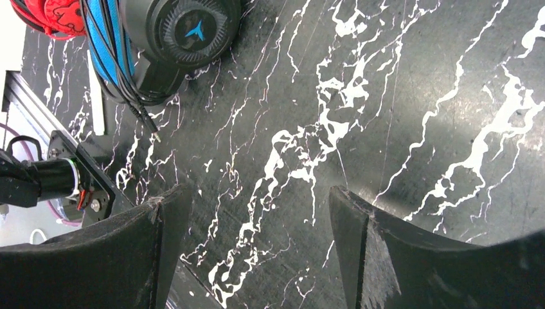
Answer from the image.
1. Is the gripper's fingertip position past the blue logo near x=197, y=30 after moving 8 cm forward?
no
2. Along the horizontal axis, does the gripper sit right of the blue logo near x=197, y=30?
yes
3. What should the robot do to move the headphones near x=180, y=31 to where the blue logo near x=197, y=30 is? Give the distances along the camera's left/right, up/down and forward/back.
right: 1 cm, then up: 0 cm, then forward: 1 cm
